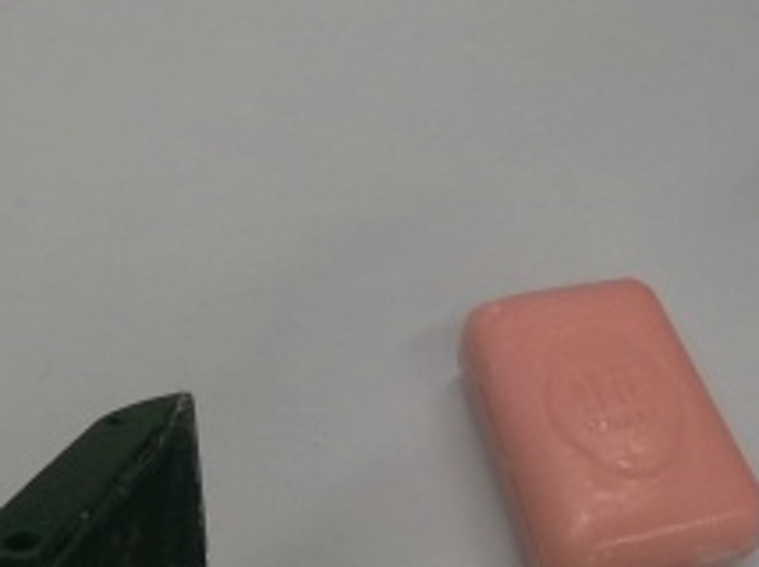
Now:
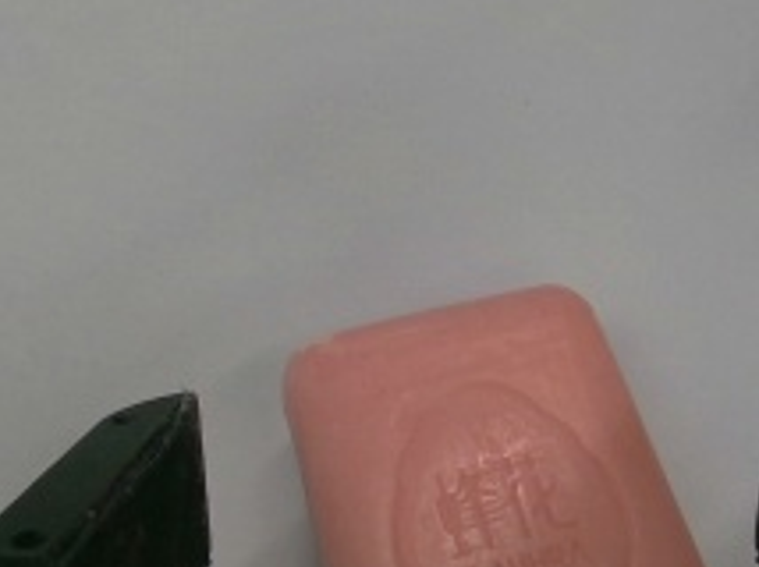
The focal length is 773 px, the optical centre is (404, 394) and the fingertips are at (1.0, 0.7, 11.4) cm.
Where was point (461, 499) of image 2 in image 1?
[586, 386]
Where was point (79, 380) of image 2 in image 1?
[306, 340]
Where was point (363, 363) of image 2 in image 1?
[519, 314]
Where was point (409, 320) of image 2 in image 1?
[545, 294]
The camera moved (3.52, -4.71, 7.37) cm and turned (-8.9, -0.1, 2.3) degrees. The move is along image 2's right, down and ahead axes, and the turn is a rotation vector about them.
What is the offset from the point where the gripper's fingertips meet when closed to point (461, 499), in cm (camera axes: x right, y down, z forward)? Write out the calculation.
Match in image 1: (586, 386)
Lens distortion: small
Corrected for the turn = (586, 386) rotated by (8.9, 0.1, -2.3) degrees = (587, 257)
Shift in y = 257 - 499 = -242 px
Pixels from centre = 257 - 394 = -137 px
Depth = (focal length · move down - pixels from centre · move ahead) / shift = (773 · (-4.71) - (-137) · 7.37) / (-242) = (-3640.83 - (-1009.69)) / (-242) = -2631.14 / (-242) = 10.9 cm
Right of the camera = (x - centre x) · depth / focal length = (461 - 404) · 10.9 / 773 = 0.8 cm
Down from the camera = (y - centre y) · depth / focal length = (499 - 394) · 10.9 / 773 = 1.5 cm
From the fingertips = (right, down, depth) - fingertips = (0.8, 1.5, 10.9) - (1.0, 0.7, 11.4) = (-0.2, 0.8, -0.5) cm
Between the fingers? yes
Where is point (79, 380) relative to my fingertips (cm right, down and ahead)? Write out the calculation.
Match in image 1: (306, 340)
Lens distortion: small
Corrected for the turn = (306, 340) rotated by (8.9, 0.1, -2.3) degrees = (301, 221)
Shift in x = 301 - 79 = 222 px
Pixels from centre = 301 - 404 = -103 px
Depth = (focal length · move right - pixels from centre · move ahead) / shift = (773 · 3.52 - (-103) · 7.37) / 222 = (2720.96 - (-759.11)) / 222 = 3480.07 / 222 = 15.7 cm
Right of the camera = (x - centre x) · depth / focal length = (79 - 404) · 15.7 / 773 = -6.6 cm
Down from the camera = (y - centre y) · depth / focal length = (380 - 394) · 15.7 / 773 = -0.3 cm
From the fingertips = (right, down, depth) - fingertips = (-6.6, -0.3, 15.7) - (1.0, 0.7, 11.4) = (-7.6, -1.0, 4.3) cm
Between the fingers? no
